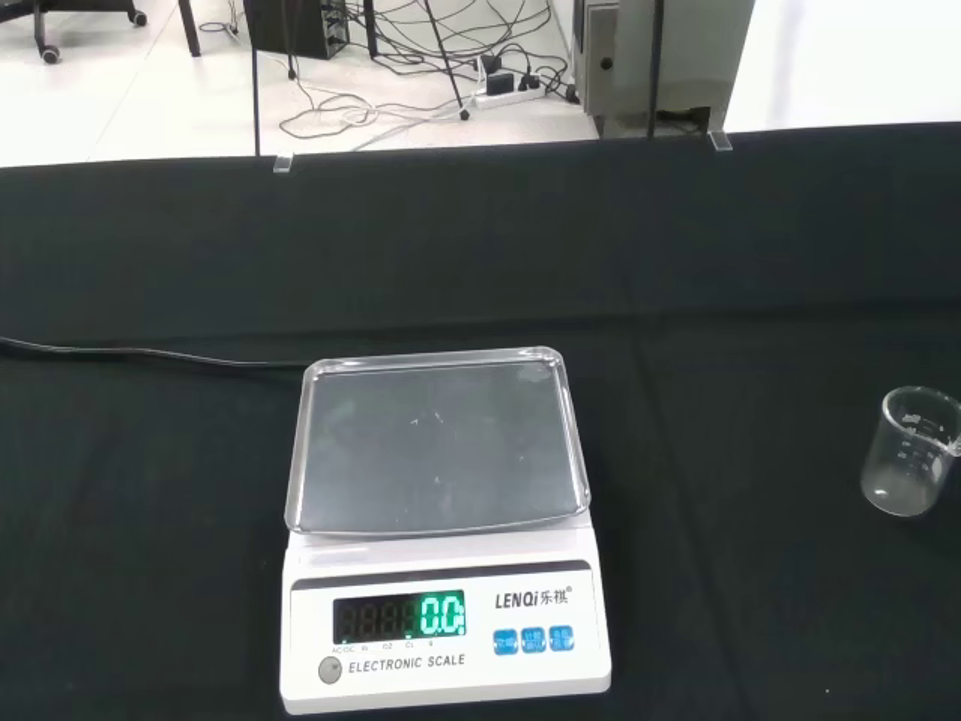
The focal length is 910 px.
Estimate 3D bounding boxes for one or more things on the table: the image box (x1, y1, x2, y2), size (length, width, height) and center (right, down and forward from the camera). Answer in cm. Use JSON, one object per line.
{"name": "white electronic scale", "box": [279, 347, 611, 713], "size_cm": [23.1, 18.6, 7.1], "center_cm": [-2.7, 10.2, 59.8]}

